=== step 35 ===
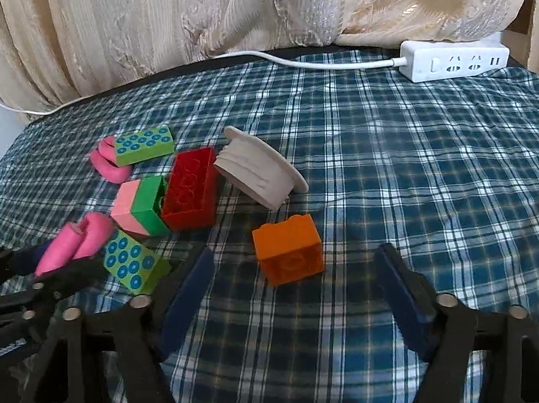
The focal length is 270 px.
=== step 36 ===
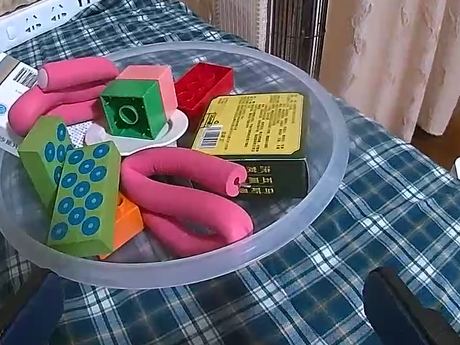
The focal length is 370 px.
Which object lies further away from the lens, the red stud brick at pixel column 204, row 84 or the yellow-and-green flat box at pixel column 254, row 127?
The red stud brick.

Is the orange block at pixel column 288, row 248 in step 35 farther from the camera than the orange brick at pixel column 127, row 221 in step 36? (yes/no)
No.

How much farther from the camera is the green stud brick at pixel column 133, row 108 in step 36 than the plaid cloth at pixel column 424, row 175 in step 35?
3.1 centimeters.

